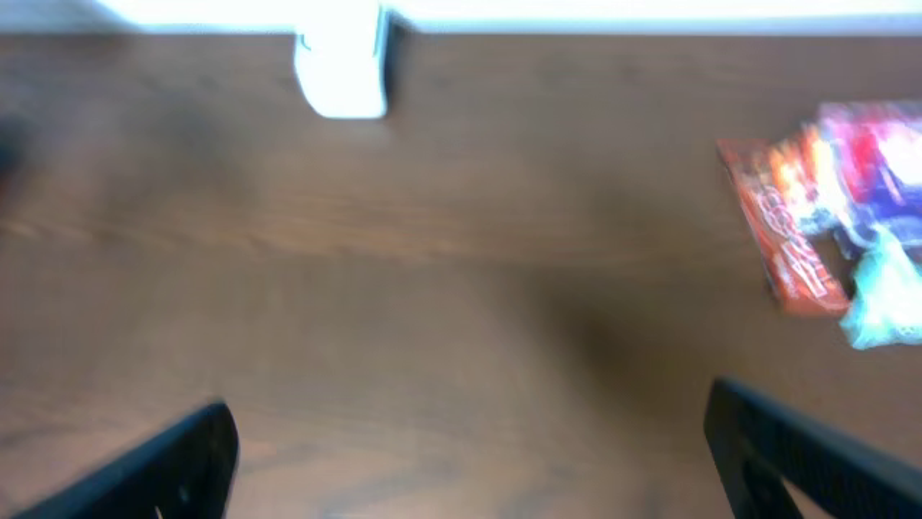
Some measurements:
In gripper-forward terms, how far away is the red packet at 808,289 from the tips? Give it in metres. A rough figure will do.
0.26 metres
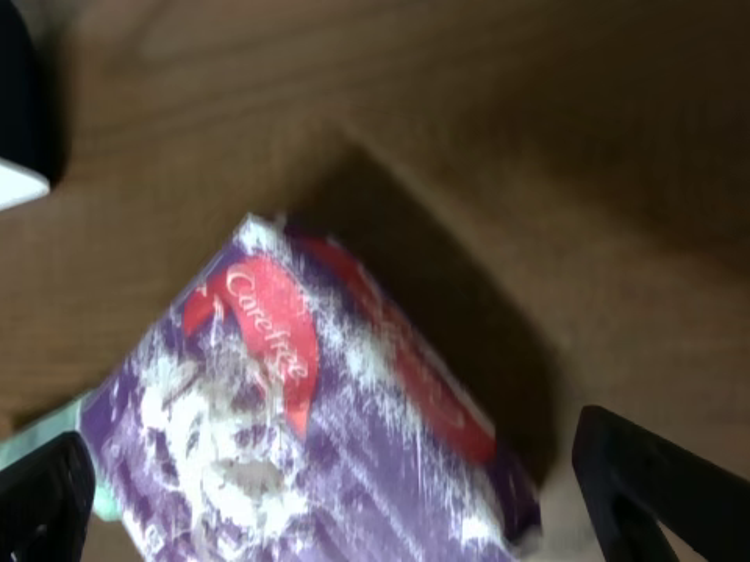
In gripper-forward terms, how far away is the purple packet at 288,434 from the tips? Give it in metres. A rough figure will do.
0.04 metres
